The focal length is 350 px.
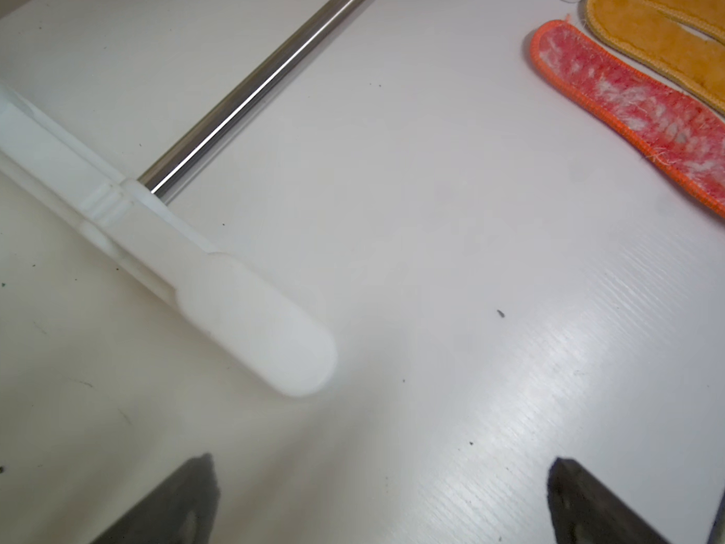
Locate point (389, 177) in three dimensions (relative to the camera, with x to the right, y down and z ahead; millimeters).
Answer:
(18, -56, 223)

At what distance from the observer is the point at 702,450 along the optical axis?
18.6 centimetres

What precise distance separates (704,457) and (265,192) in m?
0.29

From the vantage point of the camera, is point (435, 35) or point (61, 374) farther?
point (435, 35)

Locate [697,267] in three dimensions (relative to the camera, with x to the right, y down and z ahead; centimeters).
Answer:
(22.7, -0.3, 22.1)

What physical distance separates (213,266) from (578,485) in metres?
0.14

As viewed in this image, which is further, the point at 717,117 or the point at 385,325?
the point at 717,117

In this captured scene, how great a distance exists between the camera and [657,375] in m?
0.20

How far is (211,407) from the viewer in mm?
175

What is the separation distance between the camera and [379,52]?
0.26 m

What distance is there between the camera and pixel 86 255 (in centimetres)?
19.3

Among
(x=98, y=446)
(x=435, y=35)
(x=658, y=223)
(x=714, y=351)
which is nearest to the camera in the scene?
(x=98, y=446)

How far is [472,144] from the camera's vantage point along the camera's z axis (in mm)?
237

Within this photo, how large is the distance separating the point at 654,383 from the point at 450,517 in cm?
14.3

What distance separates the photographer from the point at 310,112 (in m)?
0.23

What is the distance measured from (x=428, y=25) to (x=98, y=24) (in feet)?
0.74

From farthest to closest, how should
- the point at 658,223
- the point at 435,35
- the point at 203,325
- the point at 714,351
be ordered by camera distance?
the point at 435,35 → the point at 658,223 → the point at 714,351 → the point at 203,325

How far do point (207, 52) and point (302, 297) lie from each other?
0.562 ft

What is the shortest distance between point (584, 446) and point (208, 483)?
0.619ft

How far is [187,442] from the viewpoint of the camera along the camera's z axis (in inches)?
6.67

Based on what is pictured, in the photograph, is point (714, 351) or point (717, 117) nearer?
point (714, 351)

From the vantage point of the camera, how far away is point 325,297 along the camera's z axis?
19.6cm

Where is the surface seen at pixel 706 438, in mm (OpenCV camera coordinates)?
(200, 91, 188)
